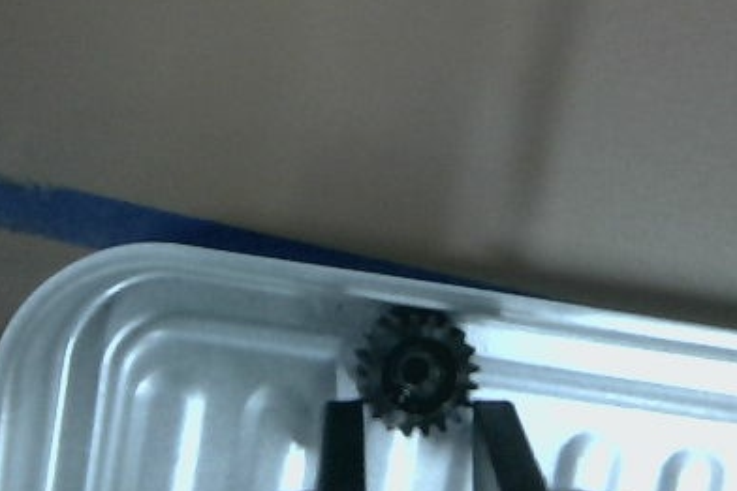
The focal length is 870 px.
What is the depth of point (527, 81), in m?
0.162
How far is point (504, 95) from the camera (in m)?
0.162
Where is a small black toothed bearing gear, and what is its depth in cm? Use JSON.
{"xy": [414, 358], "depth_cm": 15.8}
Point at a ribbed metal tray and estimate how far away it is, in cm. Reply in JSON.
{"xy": [164, 377], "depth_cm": 16.3}
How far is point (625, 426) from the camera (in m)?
0.166
